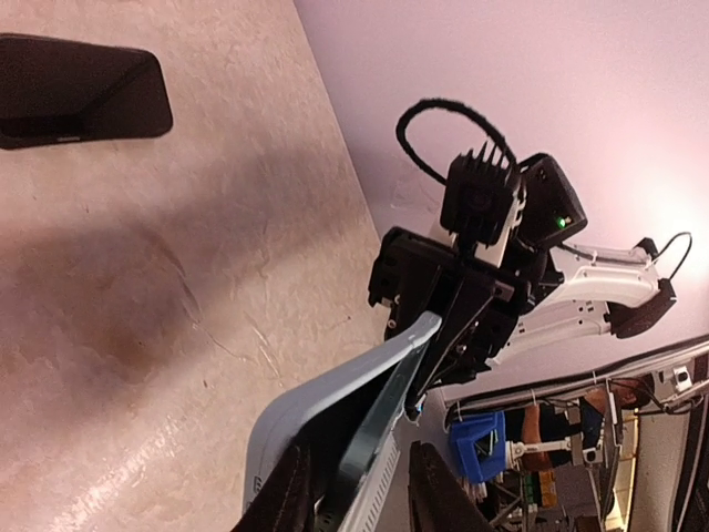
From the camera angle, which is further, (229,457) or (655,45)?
(655,45)

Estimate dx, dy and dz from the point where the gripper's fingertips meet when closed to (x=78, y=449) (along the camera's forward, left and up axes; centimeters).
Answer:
(5.9, 14.7, -4.5)

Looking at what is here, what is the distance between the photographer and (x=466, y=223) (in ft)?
0.670

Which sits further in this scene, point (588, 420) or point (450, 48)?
point (588, 420)

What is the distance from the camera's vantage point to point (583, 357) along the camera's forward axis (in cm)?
74.3

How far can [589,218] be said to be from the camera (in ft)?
2.175

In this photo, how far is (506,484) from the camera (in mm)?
3464

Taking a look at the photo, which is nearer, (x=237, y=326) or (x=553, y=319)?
(x=237, y=326)

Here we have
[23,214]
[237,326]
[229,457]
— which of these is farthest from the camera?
[237,326]

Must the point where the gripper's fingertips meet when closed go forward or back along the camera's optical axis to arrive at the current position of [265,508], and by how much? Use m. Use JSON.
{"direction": "back", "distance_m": 0.030}

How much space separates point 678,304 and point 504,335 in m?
0.720

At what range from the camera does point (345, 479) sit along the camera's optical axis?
0.285ft

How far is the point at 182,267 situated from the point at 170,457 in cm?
13.3

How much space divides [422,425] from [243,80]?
2.031ft

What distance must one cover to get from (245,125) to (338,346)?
0.900ft

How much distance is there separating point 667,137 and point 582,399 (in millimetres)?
588

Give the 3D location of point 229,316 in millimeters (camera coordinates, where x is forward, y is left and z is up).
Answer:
(302, 101, -40)

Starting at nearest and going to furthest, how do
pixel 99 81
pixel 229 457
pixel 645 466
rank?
pixel 99 81 < pixel 229 457 < pixel 645 466

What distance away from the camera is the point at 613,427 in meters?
0.612

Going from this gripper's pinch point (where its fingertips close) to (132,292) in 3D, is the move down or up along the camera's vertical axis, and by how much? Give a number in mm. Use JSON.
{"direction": "up", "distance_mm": 35}

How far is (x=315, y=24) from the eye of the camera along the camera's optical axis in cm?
71.2

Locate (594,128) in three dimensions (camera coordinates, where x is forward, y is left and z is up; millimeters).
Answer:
(612, -450, 262)

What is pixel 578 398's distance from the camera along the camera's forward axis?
0.749m

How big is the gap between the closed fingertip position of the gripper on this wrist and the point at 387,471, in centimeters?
44.8

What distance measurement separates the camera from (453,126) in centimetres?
69.5

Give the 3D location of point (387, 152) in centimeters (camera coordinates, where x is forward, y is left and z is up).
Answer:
(74.6, -6.2, 22.4)

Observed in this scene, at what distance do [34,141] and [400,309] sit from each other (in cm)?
23.3
